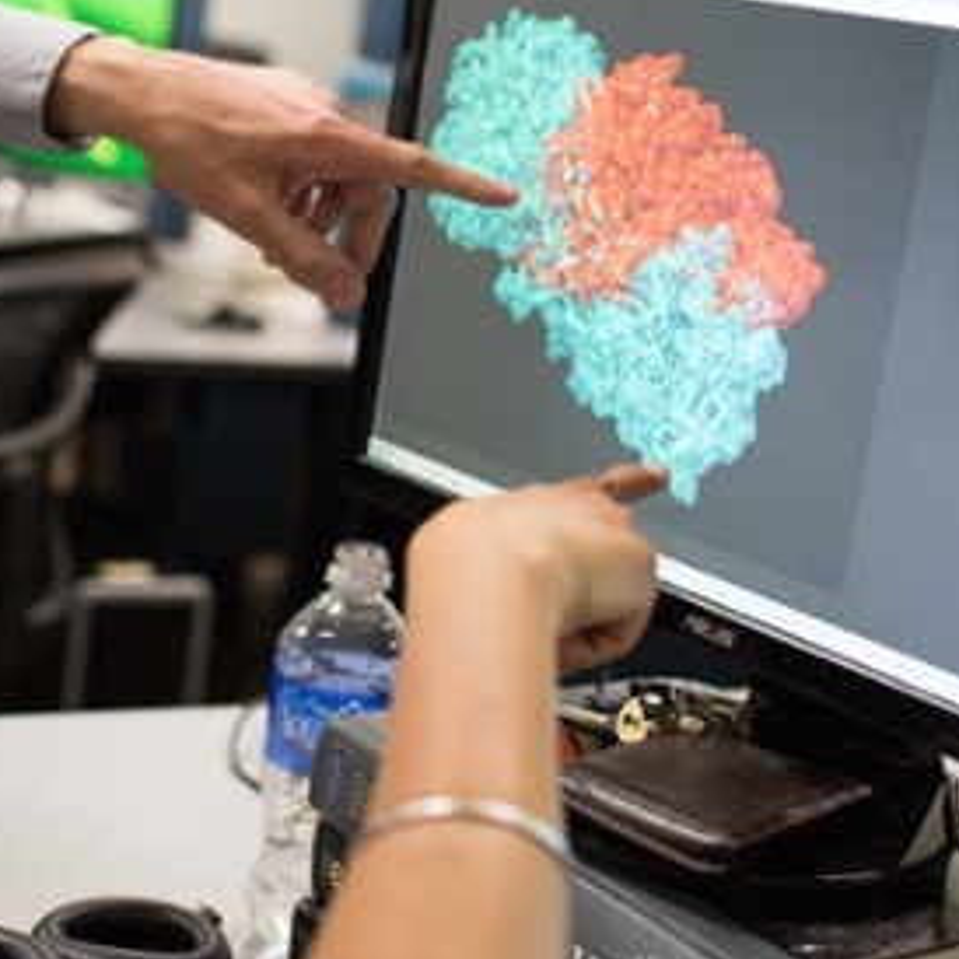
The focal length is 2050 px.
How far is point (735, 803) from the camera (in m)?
0.888
